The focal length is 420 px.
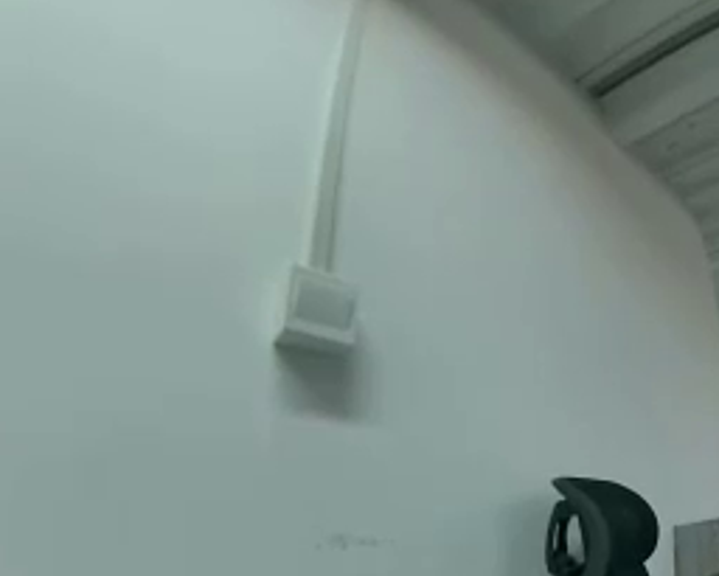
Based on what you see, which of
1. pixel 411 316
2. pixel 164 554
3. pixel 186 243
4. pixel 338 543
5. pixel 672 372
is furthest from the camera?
pixel 672 372

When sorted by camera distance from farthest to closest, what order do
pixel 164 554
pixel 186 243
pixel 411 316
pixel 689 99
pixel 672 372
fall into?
1. pixel 689 99
2. pixel 672 372
3. pixel 411 316
4. pixel 186 243
5. pixel 164 554

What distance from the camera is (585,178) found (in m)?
1.234

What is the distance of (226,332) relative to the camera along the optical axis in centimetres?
52.3

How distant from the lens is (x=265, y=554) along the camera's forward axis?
1.387 feet

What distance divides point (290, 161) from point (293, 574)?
1.844ft

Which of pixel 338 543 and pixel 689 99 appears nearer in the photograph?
pixel 338 543

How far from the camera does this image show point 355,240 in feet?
2.195

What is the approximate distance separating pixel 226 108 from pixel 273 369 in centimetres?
39.2

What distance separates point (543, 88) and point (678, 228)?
0.992 meters

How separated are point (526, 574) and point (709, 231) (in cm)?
280.6

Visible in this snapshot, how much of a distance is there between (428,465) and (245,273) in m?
0.358

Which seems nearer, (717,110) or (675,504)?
(675,504)

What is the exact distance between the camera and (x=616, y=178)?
1.414 meters

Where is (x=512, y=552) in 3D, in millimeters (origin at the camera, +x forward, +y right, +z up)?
(562, 238, -422)

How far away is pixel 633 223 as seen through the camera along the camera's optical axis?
4.416 ft

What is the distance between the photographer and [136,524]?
0.390 metres

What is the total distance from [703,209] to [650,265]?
146.5 centimetres

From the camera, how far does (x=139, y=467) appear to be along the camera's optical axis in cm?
41.8

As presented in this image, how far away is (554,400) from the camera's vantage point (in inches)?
29.93

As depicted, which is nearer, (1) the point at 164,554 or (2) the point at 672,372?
(1) the point at 164,554

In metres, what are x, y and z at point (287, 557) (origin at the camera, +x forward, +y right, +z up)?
(0.431, -0.099, -0.299)

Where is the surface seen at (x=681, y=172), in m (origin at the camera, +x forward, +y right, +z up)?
(2.043, 1.705, 0.786)
